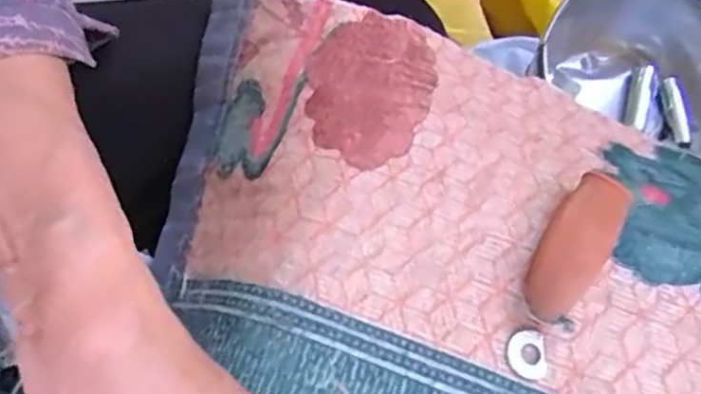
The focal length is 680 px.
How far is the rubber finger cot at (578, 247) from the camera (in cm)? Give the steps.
Endpoints: (610, 176), (539, 320)
Physical size: about 6.7 cm
Size in the image = sqrt((610 - 539)^2 + (320 - 176)^2) = 161 px
Depth = focal length * physical size / size in the image = 680 * 6.7 / 161 = 28.3 cm
